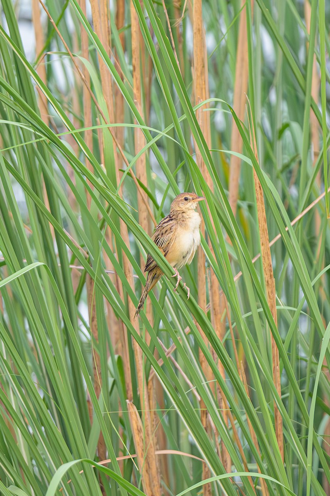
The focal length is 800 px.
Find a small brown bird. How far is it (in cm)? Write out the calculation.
Location: (175, 240)
Opposite edges: (134, 317), (195, 193)
Size in the image = √((195 − 134)² + (317 − 193)²) = 138 px
Physical size ≈ 7.2 cm
Depth = focal length × physical size ÷ size in the image = 800 × 7.2 ÷ 138 = 41.7 cm
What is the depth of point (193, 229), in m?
0.413
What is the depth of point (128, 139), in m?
0.443
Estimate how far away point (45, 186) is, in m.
0.344
